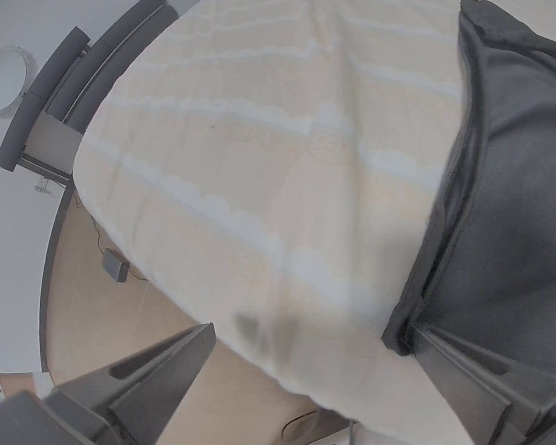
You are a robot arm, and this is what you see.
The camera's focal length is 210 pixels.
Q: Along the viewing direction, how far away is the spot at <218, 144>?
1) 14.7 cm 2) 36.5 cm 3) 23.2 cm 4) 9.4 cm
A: 1) 14.7 cm
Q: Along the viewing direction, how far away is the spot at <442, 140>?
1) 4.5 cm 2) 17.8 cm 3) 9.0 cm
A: 3) 9.0 cm
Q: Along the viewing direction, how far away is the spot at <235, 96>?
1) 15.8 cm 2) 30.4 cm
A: 1) 15.8 cm
